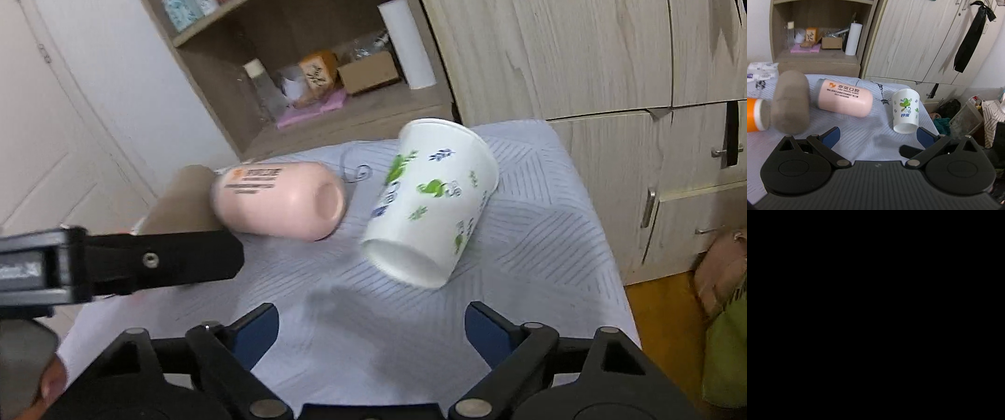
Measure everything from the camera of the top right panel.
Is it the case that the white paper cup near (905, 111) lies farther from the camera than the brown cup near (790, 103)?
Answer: Yep.
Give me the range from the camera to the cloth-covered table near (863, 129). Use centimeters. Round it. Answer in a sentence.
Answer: The z-distance from the camera to the cloth-covered table near (863, 129) is 24 cm.
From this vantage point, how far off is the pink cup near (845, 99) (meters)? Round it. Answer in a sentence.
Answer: The pink cup near (845, 99) has a depth from the camera of 0.21 m.
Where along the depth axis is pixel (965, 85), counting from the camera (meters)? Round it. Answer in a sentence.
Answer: Pixel (965, 85) has a depth from the camera of 1.01 m.
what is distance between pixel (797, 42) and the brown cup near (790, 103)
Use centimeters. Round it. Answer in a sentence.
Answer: A straight line from pixel (797, 42) to the brown cup near (790, 103) would be 65 cm long.
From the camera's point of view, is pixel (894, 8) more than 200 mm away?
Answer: Yep.
